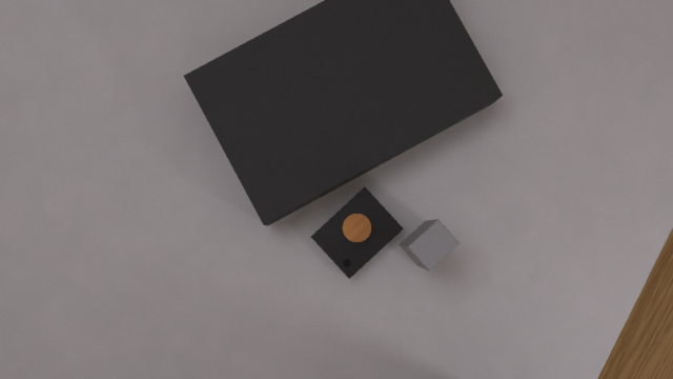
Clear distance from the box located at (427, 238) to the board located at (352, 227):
9 mm
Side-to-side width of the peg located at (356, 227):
28 mm
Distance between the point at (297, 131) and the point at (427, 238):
157 mm
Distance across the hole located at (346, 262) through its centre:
7 mm
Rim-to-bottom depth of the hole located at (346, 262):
11 mm
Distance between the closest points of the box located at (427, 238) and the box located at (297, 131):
69 mm
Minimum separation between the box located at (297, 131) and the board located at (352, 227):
12 mm
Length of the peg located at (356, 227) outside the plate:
10 mm
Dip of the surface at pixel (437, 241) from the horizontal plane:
0°
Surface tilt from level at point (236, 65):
0°
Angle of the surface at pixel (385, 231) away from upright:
90°
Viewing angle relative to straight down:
3°
